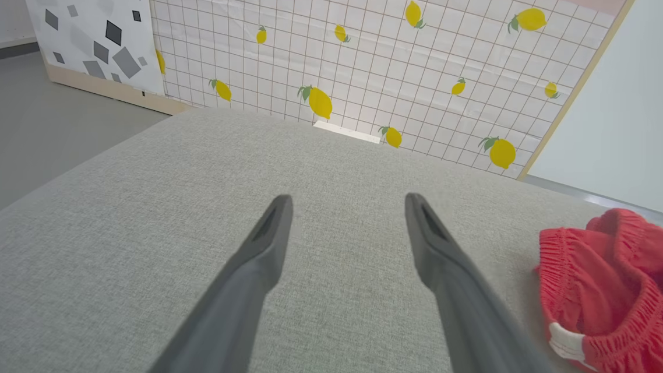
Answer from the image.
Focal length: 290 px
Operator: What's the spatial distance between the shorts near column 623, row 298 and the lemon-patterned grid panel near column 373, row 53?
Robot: About 761 millimetres
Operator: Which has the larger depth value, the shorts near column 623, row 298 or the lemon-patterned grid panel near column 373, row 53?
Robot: The lemon-patterned grid panel
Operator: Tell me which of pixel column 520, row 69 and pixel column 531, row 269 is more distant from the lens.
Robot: Pixel column 520, row 69
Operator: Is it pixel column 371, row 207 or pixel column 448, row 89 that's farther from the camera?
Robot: Pixel column 448, row 89
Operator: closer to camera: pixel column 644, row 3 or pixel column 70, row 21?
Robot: Pixel column 644, row 3
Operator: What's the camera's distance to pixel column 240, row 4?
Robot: About 790 millimetres
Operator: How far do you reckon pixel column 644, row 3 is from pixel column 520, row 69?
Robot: About 422 millimetres
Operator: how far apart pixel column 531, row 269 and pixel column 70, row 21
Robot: About 1445 millimetres
